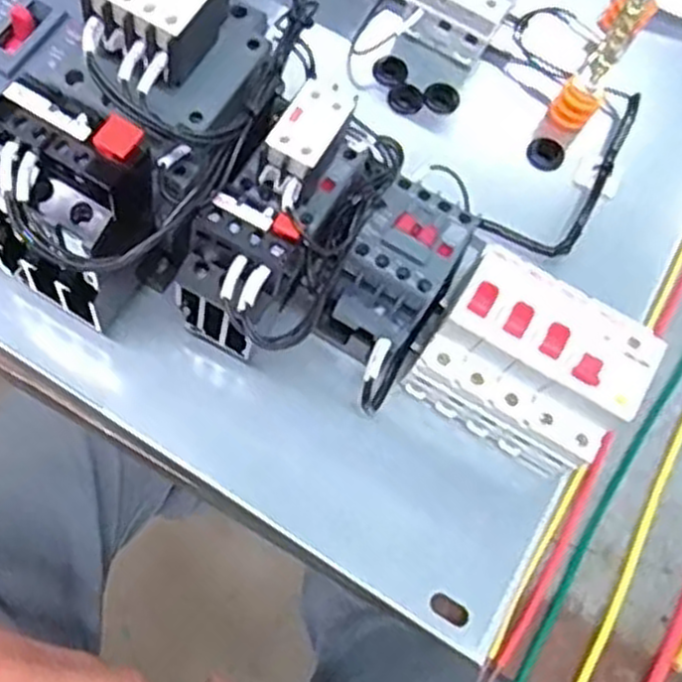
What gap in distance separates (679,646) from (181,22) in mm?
375

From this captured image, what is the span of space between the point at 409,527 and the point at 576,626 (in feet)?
0.31

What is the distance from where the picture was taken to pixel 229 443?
1.422 feet

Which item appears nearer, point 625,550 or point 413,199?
point 413,199

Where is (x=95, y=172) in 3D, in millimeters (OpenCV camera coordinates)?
(-99, -68, 305)

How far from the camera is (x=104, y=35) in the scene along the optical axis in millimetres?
322

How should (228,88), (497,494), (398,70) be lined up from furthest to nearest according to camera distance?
(398,70)
(497,494)
(228,88)

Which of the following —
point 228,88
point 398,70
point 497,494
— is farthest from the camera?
point 398,70

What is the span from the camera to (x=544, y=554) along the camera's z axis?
42.4 cm

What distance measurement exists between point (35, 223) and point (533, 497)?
282 millimetres

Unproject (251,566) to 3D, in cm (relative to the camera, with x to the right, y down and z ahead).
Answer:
(-11.6, 28.4, 100.2)

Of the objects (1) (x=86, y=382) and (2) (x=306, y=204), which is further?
(1) (x=86, y=382)

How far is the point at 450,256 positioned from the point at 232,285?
10.4 centimetres

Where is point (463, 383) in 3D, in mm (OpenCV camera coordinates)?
(55, 20, 391)

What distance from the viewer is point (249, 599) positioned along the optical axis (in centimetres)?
99.7

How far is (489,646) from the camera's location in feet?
1.31

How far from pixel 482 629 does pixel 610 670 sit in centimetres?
6.8

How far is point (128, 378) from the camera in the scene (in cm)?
43.7

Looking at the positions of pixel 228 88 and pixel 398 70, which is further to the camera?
pixel 398 70

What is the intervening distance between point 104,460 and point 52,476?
0.126ft

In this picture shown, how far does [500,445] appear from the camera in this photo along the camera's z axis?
42.3cm

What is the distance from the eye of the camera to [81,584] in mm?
536

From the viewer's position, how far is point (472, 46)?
49.9 cm
